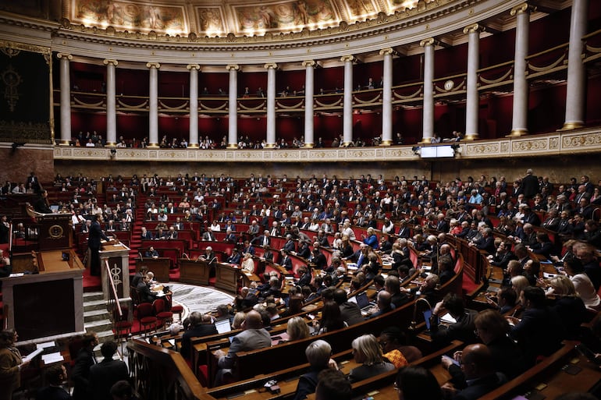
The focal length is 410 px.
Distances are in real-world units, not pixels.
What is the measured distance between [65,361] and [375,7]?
23.9 meters

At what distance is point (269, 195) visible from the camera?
21922mm

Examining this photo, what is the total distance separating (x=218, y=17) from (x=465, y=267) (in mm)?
25197

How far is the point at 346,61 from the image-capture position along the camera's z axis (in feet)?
82.3

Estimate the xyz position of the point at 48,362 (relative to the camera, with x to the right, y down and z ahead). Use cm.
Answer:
(-412, 266, 662)

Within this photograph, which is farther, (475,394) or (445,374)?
(445,374)

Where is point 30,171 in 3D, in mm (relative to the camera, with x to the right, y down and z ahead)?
(-14885, -1589, 22344)

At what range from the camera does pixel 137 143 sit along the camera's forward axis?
28.1m

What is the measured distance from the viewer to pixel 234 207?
70.4 feet

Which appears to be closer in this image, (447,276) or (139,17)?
(447,276)

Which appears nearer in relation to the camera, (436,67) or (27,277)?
(27,277)

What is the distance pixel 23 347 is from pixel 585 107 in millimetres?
18705

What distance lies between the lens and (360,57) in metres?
26.0

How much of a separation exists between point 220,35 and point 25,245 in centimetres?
2162

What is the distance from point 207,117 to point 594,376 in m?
30.5

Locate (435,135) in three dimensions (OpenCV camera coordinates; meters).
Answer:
(7.27, -3.48, 21.78)

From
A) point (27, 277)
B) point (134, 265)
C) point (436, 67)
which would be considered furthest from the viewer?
point (436, 67)

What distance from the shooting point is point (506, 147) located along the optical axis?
17.4 metres

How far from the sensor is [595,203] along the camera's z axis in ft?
33.1

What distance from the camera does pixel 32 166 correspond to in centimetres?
2236

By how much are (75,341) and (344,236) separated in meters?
6.94

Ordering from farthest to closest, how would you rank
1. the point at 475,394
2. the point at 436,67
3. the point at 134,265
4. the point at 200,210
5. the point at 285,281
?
the point at 436,67, the point at 200,210, the point at 134,265, the point at 285,281, the point at 475,394

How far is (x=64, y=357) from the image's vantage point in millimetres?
7840
